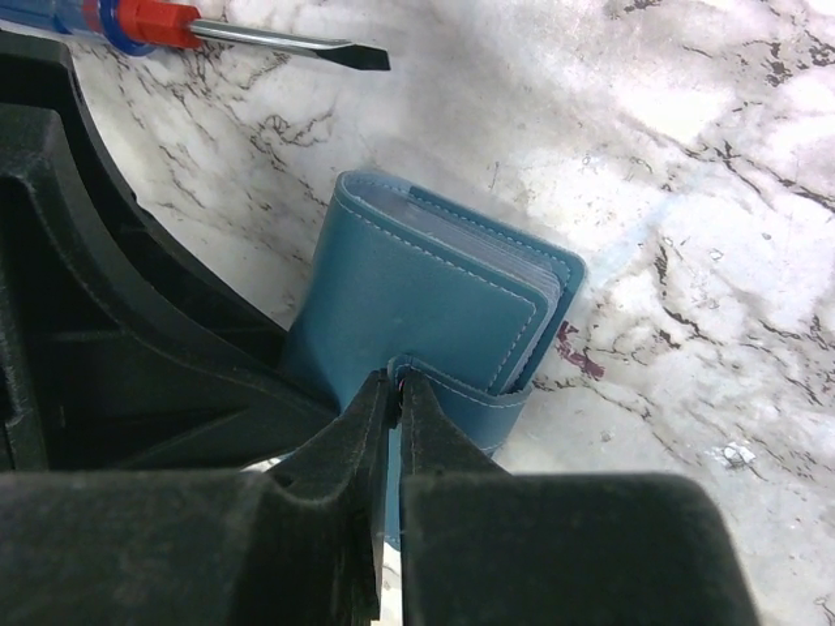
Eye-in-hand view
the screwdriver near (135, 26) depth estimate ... 0.162 m
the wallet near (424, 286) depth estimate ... 0.135 m
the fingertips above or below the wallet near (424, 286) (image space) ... below
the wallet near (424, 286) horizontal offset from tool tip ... 0.007 m right
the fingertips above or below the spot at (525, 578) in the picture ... above
